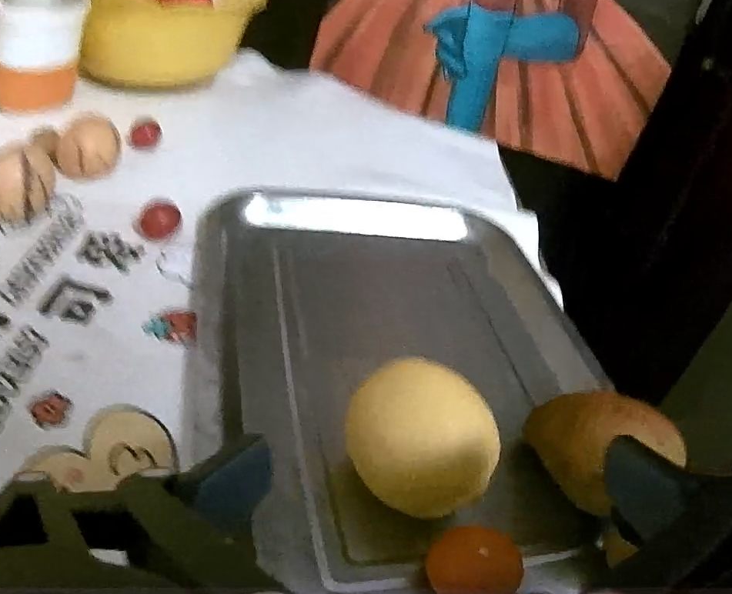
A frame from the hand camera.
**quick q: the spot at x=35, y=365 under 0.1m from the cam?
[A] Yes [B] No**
[B]

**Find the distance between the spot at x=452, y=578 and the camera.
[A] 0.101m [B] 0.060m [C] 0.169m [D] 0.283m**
[C]

